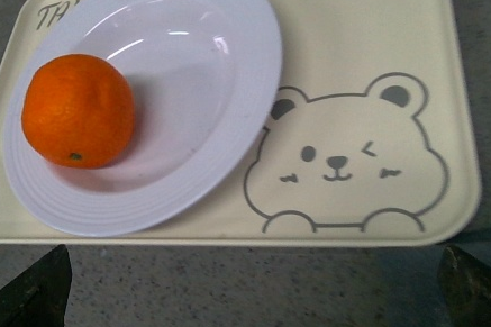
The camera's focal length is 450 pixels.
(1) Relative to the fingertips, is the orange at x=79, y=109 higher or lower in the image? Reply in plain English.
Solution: The orange at x=79, y=109 is higher in the image.
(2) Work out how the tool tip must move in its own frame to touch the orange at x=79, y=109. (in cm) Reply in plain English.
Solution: In the end effector's own frame, reaching the orange at x=79, y=109 takes a move of 8.9 cm left, 4.4 cm down and 18.1 cm forward.
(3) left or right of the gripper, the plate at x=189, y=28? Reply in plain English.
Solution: In the photo, the plate at x=189, y=28 is found to the left of the gripper.
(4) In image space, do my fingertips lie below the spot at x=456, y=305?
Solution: No.
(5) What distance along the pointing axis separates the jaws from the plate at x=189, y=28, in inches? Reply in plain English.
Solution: The remaining forward travel before the fingers are even with the plate at x=189, y=28 is 11.2 in.
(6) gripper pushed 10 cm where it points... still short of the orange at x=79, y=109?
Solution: yes
